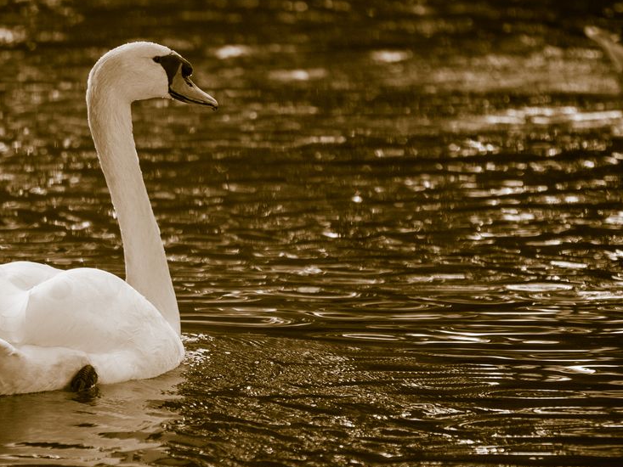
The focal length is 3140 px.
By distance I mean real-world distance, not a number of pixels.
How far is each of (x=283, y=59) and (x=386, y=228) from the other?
17152mm

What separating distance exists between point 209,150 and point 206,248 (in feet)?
24.7

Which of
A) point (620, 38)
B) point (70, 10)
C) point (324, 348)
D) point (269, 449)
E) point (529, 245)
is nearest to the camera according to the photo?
point (269, 449)

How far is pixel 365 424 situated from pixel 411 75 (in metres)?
24.3

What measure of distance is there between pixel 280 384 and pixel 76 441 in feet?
6.73

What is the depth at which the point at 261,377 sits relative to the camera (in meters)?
17.1

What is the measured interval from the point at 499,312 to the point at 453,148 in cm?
1151

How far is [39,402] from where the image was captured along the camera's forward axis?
16090mm

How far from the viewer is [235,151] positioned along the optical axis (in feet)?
102

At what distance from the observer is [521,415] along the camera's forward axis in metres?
15.8

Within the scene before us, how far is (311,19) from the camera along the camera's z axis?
48.3 meters

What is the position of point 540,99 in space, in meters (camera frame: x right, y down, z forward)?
(2.67, -1.56, 36.60)

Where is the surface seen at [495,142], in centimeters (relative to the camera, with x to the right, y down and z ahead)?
(187, -93, 3200)

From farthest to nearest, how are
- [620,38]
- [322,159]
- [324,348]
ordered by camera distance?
[620,38] > [322,159] > [324,348]

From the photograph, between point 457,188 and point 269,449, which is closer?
point 269,449

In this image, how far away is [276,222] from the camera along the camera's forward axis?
83.6 ft

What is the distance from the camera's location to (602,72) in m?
41.6

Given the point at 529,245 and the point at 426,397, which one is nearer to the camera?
the point at 426,397

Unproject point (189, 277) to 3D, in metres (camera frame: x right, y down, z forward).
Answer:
(-0.87, 0.31, 22.22)

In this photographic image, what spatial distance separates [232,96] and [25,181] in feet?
28.2

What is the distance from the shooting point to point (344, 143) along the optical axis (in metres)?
32.2

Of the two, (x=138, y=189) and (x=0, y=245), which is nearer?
(x=138, y=189)

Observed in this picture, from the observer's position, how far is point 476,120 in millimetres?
34226
